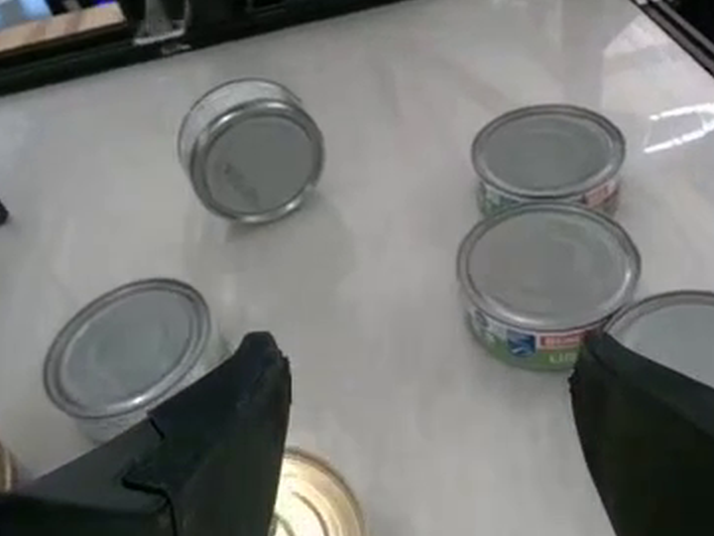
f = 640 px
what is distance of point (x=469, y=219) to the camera Approx. 38.8 cm
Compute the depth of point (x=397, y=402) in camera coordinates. Approx. 30.9 cm
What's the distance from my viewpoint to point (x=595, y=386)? Approx. 9.4 cm
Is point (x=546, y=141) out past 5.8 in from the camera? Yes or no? Yes
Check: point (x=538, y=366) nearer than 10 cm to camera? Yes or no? No
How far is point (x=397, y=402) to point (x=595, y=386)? Approx. 22.1 cm
